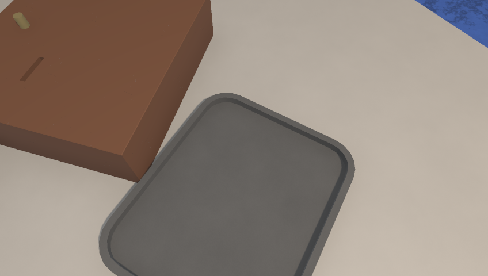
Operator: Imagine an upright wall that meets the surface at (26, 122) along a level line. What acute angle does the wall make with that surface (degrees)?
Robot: 90°
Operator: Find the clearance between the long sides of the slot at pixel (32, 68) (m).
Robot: 0.005 m
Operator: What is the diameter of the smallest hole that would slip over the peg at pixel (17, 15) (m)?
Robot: 0.008 m
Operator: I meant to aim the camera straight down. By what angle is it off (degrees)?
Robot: 30°
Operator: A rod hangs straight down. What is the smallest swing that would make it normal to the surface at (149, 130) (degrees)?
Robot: 90°
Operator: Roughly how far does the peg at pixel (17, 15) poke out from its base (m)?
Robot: 0.011 m
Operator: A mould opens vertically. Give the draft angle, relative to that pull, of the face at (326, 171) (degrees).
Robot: 90°
